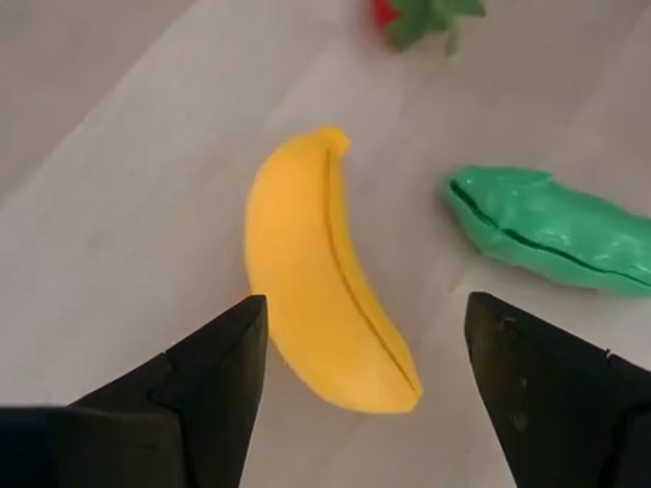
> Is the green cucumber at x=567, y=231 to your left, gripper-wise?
No.
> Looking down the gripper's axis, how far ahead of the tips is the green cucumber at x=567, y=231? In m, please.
0.043
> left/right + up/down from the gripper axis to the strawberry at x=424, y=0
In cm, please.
2.6 right, then 7.6 up
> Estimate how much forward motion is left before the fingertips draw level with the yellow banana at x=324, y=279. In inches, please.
0.8
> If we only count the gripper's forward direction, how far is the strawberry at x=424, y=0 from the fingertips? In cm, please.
7.4
